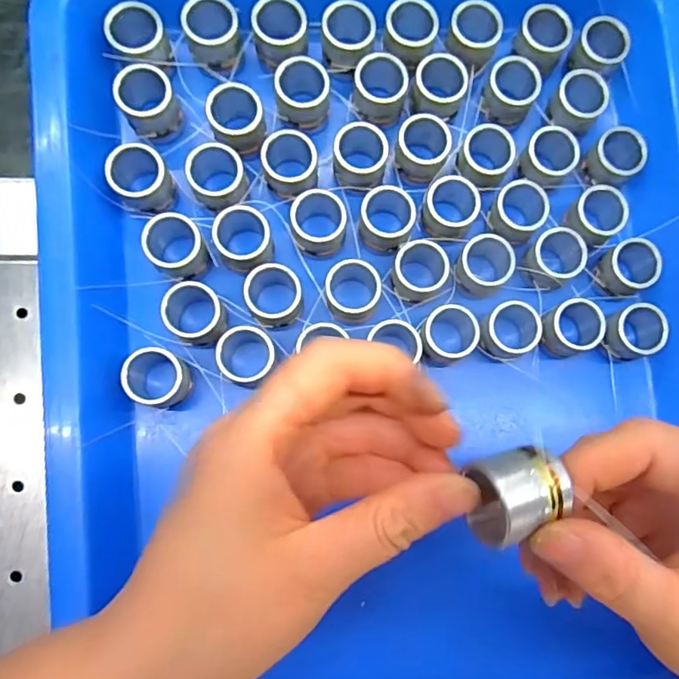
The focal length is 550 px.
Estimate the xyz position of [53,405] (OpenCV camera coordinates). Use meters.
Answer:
(-0.112, 0.028, 0.227)

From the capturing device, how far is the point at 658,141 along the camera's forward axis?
27.0 centimetres

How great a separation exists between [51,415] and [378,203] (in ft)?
0.568

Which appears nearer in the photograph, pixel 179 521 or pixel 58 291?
pixel 179 521

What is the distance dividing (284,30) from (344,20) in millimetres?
29

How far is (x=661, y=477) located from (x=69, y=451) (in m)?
0.211

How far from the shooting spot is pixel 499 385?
267 mm

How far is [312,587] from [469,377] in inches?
5.99

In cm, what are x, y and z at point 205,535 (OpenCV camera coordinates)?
(-3.4, 5.1, 13.9)

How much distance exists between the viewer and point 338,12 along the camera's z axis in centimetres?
27.7

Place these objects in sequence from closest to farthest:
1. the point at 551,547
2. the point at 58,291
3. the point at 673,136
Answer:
the point at 551,547 < the point at 58,291 < the point at 673,136

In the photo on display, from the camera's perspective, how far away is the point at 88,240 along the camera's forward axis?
25.1 cm

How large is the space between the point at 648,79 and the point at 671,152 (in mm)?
41

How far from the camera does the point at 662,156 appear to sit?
26.7 centimetres

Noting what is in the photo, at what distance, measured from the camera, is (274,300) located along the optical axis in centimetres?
27.0

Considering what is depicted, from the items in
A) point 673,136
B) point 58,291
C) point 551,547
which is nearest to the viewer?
point 551,547

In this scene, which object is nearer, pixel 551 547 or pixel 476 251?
pixel 551 547

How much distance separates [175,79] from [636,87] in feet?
0.746

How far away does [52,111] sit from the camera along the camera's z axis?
0.825 feet

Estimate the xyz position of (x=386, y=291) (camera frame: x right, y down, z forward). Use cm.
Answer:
(2.3, -2.1, 26.3)

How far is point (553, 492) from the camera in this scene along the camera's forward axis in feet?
0.461

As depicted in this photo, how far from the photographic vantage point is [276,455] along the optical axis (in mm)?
150

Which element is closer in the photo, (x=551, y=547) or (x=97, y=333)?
(x=551, y=547)
